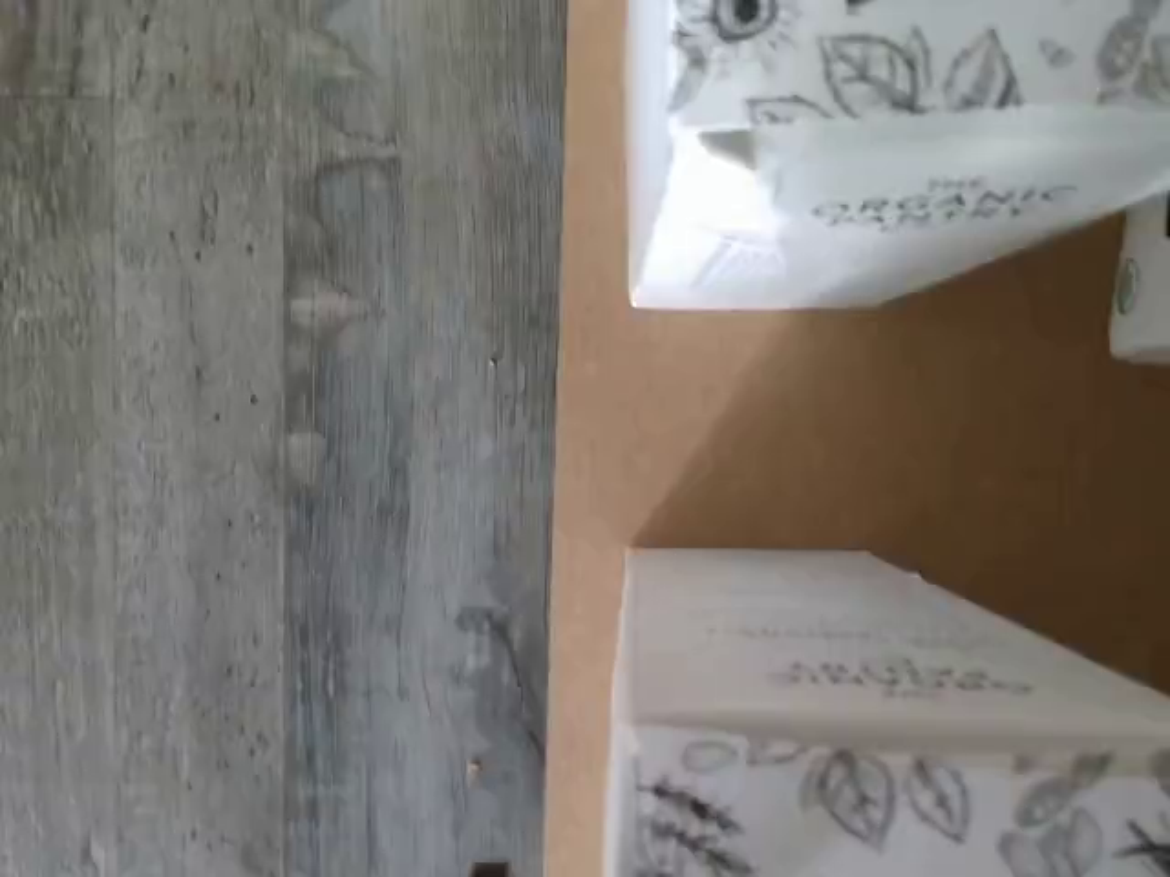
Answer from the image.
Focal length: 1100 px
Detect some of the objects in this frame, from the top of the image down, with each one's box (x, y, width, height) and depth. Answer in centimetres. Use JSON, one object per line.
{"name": "brown cardboard sheet", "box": [547, 0, 623, 877], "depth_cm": 29.3}
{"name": "white printed box", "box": [627, 0, 543, 309], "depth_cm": 11.4}
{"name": "white printed box", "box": [605, 550, 565, 327], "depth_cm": 11.7}

